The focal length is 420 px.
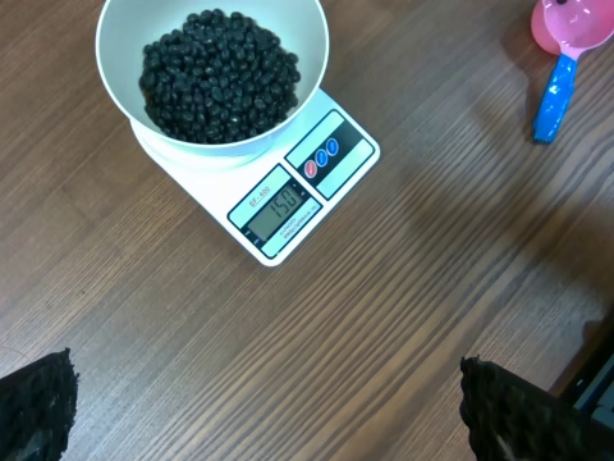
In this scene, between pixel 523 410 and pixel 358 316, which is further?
pixel 358 316

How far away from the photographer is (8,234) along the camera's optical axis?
0.351 meters

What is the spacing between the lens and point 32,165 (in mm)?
363

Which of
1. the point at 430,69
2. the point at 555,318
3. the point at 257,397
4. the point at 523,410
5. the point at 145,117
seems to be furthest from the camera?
the point at 430,69

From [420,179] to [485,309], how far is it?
0.432ft

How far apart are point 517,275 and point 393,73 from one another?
22.6cm

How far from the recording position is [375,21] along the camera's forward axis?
0.425 meters

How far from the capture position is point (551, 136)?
41.4cm

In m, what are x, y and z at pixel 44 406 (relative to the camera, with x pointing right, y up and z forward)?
(-0.053, -0.035, 0.079)

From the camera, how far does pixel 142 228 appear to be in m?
0.364

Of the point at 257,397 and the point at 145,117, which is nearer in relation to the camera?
the point at 145,117

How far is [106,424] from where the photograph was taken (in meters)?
0.333

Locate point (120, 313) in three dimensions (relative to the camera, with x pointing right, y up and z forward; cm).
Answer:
(-16.2, -7.2, 35.0)

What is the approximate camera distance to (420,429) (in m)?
0.362

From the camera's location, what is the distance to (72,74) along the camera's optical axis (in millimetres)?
382

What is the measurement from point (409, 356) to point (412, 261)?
0.275ft

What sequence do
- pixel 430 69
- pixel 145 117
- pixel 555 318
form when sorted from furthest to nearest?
pixel 430 69 → pixel 555 318 → pixel 145 117

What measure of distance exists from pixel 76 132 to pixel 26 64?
0.088 m

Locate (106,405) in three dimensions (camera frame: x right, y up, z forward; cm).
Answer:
(-16.9, -14.7, 33.6)

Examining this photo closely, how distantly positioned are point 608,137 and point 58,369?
507mm

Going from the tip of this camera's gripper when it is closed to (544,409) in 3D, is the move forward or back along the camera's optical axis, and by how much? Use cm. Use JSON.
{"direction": "back", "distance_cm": 2.1}

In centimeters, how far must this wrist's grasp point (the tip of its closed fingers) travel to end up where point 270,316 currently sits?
27.3

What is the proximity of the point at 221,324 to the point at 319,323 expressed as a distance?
8.5cm

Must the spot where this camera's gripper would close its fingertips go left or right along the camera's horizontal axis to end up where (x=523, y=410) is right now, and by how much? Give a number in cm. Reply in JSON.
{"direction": "right", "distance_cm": 4.8}

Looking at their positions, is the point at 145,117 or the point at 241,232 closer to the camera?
the point at 145,117

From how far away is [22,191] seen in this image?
1.175 ft

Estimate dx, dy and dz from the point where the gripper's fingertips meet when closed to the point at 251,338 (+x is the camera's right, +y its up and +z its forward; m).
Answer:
(-0.041, -0.060, 0.264)
